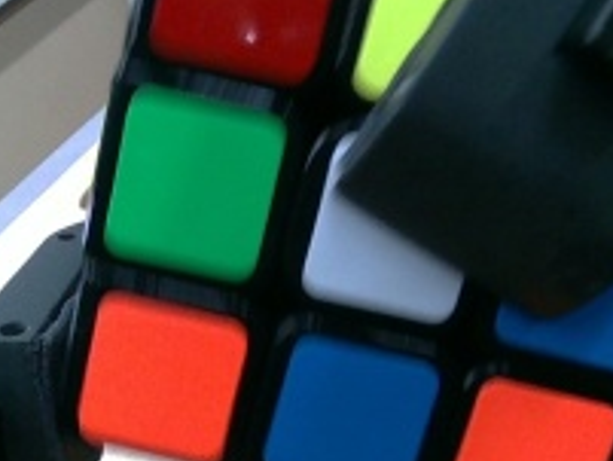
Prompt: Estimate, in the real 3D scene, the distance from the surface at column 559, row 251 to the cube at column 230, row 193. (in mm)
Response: 32 millimetres

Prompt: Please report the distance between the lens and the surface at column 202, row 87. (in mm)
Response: 65 millimetres

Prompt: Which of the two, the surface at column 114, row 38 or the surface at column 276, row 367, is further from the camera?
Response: The surface at column 114, row 38

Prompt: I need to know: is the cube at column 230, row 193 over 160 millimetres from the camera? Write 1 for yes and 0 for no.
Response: 0

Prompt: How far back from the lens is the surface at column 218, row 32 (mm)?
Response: 63 millimetres

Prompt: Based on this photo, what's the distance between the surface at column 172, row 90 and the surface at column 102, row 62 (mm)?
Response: 1811 millimetres

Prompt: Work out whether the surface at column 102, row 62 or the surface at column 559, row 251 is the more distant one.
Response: The surface at column 102, row 62

